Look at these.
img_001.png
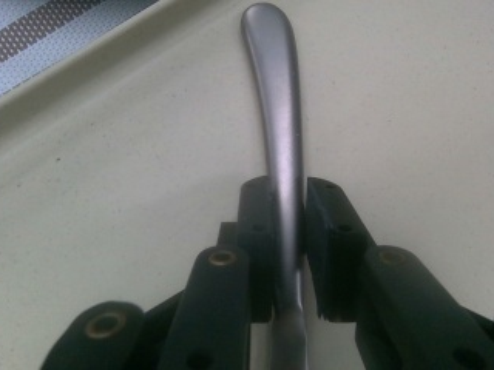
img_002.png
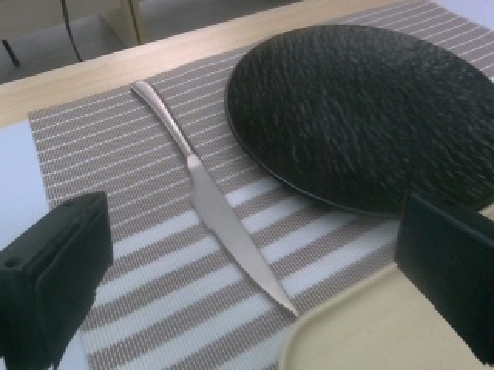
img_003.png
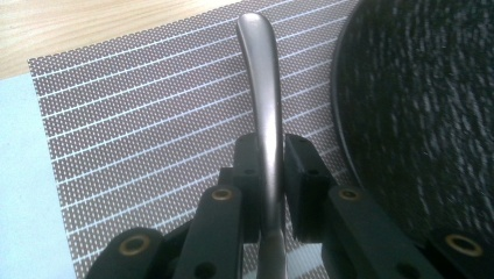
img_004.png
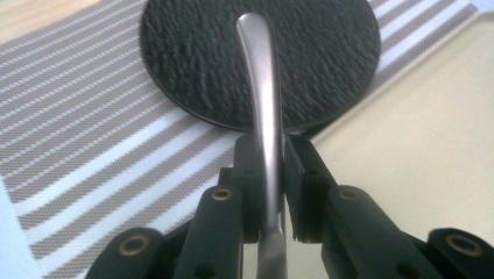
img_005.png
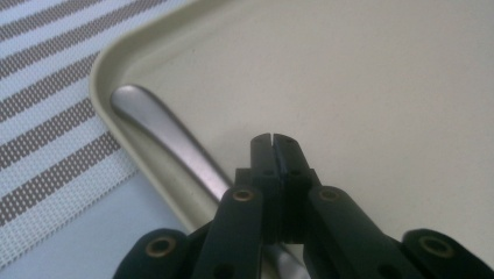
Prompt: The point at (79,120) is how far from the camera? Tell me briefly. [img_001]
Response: 11.6cm, roughly.

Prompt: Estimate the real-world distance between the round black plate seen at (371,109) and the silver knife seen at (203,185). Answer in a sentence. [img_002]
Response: I'd say 14.8cm.

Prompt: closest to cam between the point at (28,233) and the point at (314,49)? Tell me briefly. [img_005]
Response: The point at (28,233).

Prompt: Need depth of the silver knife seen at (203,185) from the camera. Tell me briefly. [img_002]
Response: 22.8cm.

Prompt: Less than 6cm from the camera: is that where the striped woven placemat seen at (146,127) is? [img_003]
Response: nope

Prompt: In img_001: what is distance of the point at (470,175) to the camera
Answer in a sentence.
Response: That's 12.3cm.

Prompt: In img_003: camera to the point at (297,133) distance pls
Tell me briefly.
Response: Roughly 14.1cm.

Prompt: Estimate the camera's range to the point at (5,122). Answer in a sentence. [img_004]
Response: It's about 20.1cm away.

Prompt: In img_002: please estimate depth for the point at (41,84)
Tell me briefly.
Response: Maybe 32.0cm.

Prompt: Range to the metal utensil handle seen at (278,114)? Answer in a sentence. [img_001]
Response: The camera is 10.4cm from the metal utensil handle seen at (278,114).

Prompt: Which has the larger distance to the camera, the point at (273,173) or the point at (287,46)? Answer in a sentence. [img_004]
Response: The more distant is the point at (287,46).

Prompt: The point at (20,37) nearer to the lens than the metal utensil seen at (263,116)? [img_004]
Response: nope

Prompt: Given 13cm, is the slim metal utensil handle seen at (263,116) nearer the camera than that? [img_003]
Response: yep

